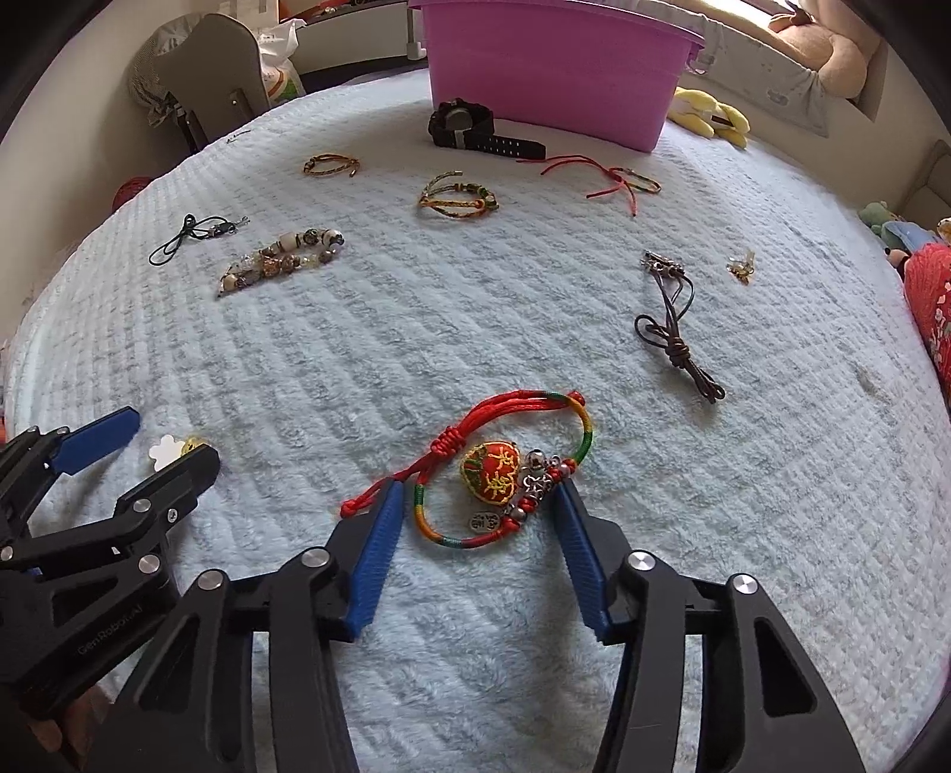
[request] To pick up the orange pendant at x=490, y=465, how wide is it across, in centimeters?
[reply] 1.8 cm, roughly.
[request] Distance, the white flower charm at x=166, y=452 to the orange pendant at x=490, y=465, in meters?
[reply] Close to 0.139 m.
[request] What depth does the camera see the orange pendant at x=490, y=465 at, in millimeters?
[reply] Around 114 mm.
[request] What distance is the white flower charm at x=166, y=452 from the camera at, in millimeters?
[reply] 115 mm.
